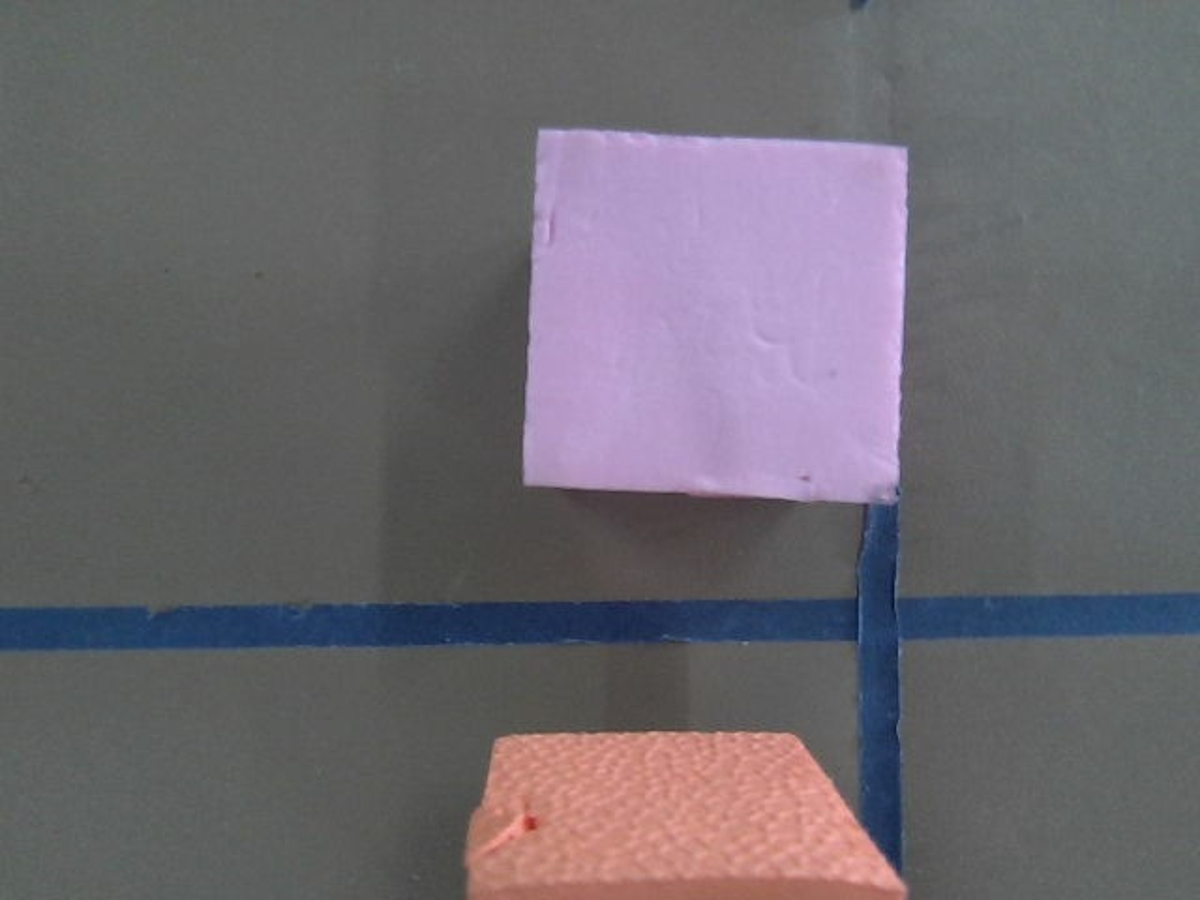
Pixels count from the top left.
Teleop here, how wide is the pink cube at pixel (719, 289) so I can set the jaws? Answer in a sentence. Answer: For the pink cube at pixel (719, 289), the width is 6.1 centimetres.
